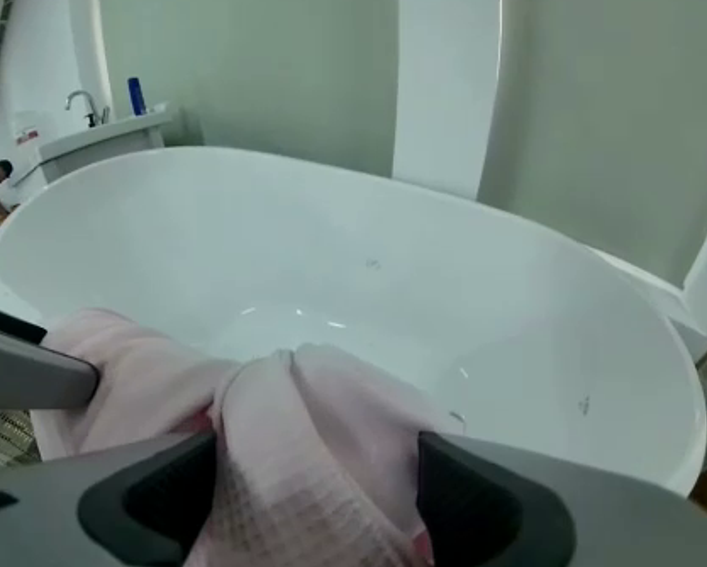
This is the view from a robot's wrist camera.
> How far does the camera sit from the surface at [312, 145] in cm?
80.9 cm
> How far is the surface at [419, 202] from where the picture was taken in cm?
59.5 cm
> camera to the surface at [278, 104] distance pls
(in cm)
76.4 cm
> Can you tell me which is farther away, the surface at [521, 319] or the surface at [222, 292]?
the surface at [222, 292]
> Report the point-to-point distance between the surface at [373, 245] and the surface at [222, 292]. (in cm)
48.3 cm
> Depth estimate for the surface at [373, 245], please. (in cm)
66.4 cm
